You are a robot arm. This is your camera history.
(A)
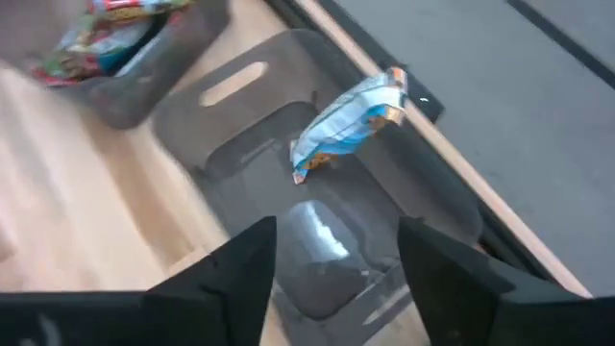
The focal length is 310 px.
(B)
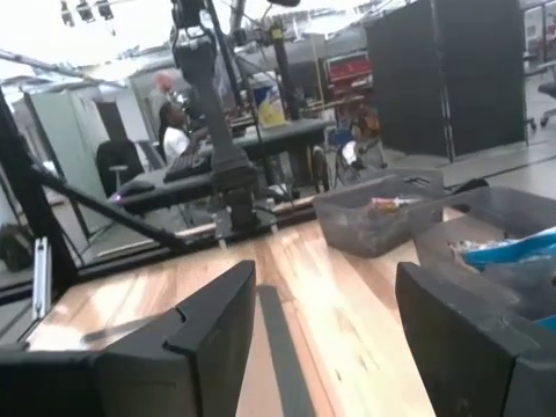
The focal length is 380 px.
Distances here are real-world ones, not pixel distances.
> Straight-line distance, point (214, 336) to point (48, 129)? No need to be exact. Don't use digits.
Four thousand seven hundred sixteen millimetres.
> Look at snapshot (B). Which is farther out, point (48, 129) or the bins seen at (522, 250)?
Point (48, 129).
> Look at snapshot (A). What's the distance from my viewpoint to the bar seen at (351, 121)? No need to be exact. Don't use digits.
Two hundred eleven millimetres.
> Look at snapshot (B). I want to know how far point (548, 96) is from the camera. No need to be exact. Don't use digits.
Four thousand seven hundred eighty-nine millimetres.
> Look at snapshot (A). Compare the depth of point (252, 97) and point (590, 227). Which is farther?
Point (590, 227).
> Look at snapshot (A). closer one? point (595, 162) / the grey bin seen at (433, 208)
The grey bin seen at (433, 208).
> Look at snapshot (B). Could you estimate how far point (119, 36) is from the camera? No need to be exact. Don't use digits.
Four thousand two hundred ninety-five millimetres.
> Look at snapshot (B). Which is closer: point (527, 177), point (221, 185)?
Point (221, 185).
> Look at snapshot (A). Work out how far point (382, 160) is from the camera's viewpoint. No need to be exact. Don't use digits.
Two hundred seventy-nine millimetres.
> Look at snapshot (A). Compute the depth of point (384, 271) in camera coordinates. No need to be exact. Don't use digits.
Two hundred fifty-six millimetres.
